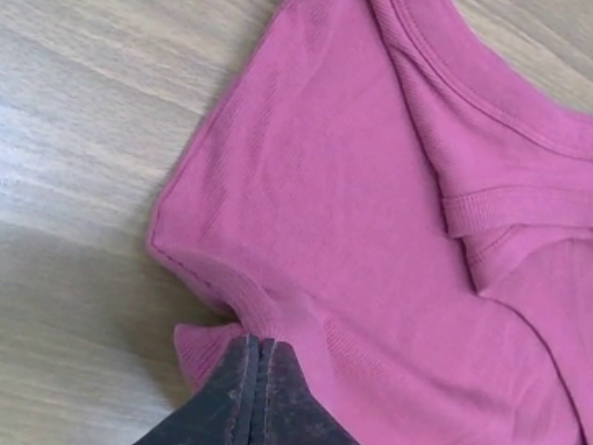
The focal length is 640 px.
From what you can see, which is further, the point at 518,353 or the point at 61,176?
the point at 518,353

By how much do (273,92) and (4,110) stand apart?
10.9 cm

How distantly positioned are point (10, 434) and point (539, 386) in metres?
0.27

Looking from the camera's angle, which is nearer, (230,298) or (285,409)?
(285,409)

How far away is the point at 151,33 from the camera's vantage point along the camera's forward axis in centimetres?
27.0

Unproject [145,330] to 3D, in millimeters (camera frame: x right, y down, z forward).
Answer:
(-64, 46, 267)

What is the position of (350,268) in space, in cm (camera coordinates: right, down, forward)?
(2.6, 2.2, 30.6)

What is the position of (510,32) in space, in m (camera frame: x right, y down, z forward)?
(0.112, -0.099, 0.347)

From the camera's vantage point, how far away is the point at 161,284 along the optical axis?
270 mm

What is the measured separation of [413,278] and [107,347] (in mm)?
151

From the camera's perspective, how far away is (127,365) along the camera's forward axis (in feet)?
0.86

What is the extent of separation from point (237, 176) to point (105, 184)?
55 mm

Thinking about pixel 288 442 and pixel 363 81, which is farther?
pixel 363 81

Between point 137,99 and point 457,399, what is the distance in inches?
8.36

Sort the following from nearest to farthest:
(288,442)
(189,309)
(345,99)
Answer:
(288,442) < (189,309) < (345,99)

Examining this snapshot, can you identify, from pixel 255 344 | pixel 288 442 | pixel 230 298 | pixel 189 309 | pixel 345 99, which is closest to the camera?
pixel 288 442

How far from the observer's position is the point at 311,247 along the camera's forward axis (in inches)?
11.67

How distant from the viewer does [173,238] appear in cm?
26.6

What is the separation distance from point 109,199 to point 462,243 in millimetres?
177

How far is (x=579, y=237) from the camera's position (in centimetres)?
35.2

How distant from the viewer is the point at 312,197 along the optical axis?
29.7 centimetres

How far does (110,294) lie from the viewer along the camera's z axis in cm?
26.1

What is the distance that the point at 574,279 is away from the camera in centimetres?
36.2
